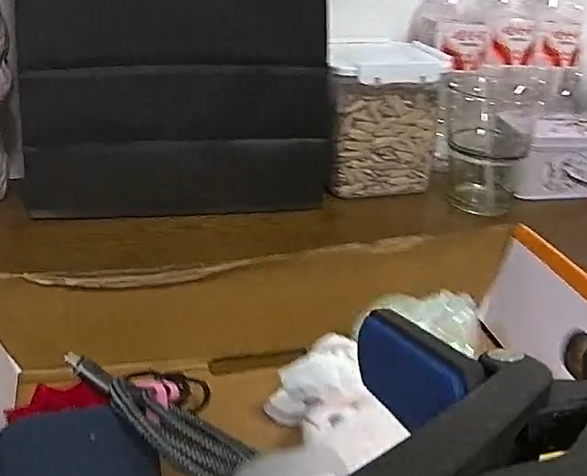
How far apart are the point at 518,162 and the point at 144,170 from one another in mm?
343

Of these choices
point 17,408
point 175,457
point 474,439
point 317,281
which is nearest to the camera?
point 474,439

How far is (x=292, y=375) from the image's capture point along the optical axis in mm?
312

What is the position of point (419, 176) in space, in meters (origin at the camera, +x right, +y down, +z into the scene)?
(0.119, -0.055, 0.630)

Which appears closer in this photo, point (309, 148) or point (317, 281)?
point (317, 281)

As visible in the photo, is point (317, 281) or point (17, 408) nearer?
point (17, 408)

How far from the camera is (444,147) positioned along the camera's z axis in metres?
0.631

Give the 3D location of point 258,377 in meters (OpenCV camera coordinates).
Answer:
(-0.018, 0.080, 0.389)

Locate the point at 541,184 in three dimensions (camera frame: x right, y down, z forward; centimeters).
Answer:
(24.3, -4.5, 63.1)

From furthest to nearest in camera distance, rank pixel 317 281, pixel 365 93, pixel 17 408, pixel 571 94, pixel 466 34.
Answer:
pixel 571 94, pixel 466 34, pixel 365 93, pixel 317 281, pixel 17 408

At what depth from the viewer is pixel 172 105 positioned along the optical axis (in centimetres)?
54.4

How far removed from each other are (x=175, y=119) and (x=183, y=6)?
0.307 ft

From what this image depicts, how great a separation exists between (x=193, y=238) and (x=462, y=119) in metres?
0.268

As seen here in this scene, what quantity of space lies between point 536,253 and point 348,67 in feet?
0.826

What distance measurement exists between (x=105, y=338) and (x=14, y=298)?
0.183 ft

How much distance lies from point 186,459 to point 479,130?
454 mm

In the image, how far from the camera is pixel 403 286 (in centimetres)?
40.6

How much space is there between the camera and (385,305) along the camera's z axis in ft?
1.274

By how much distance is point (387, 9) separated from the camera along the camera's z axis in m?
0.662

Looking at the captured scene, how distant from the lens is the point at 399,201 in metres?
0.624

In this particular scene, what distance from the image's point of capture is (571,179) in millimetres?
634

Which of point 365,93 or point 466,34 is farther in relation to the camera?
point 466,34

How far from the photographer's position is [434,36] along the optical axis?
64.4 cm
